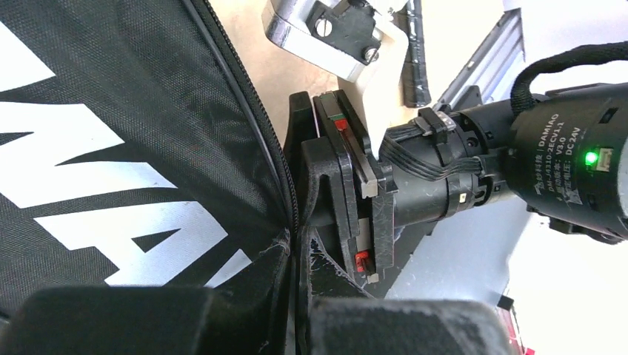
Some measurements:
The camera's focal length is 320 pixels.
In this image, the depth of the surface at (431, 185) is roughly 0.16 meters.
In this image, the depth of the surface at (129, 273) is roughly 0.20 meters.
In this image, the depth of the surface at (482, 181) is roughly 0.17 meters.
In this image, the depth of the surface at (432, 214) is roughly 0.17 meters.
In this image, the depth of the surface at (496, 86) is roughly 0.53 meters.
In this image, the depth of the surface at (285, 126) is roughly 0.27 meters.
